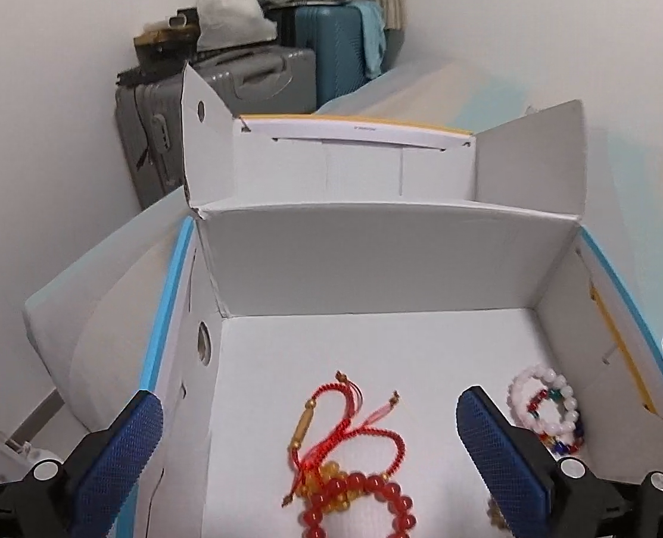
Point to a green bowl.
I don't see any green bowl in this image.
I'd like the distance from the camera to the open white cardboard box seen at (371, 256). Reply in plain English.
The depth is 0.295 m.
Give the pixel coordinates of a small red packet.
No small red packet in view, so I can't say.
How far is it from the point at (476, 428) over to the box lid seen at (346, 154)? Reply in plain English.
I get 0.433 m.
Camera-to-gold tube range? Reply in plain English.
Its depth is about 0.255 m.
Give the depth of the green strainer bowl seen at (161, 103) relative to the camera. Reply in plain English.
This photo doesn't show any green strainer bowl.
